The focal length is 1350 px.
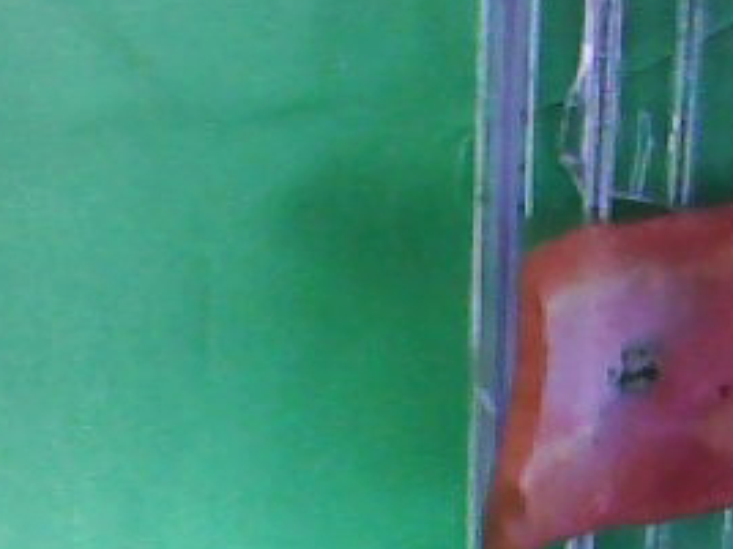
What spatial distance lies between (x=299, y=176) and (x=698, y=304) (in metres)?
0.056

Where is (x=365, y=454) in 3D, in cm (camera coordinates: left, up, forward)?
(0.0, -2.5, 18.8)

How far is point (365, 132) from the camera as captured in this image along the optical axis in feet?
0.580

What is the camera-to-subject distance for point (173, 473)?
0.190m

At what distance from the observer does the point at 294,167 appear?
17.8cm

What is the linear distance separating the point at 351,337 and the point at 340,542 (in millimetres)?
31

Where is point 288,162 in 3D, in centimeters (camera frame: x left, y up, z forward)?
(1.0, 1.5, 17.8)

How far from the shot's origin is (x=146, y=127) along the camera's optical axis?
7.01 inches

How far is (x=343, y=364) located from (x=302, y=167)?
0.091ft

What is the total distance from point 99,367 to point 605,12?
0.270 feet

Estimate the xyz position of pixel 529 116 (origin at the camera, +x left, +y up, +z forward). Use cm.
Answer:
(-2.1, 2.1, 17.4)

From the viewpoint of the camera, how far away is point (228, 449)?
0.189 metres

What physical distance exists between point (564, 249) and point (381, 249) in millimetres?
24

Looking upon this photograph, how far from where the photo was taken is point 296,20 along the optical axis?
0.569 ft

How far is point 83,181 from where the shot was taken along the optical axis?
7.09 inches

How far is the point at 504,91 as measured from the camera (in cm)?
17.4

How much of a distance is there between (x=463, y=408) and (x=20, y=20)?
0.250ft

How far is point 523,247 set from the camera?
17.9cm
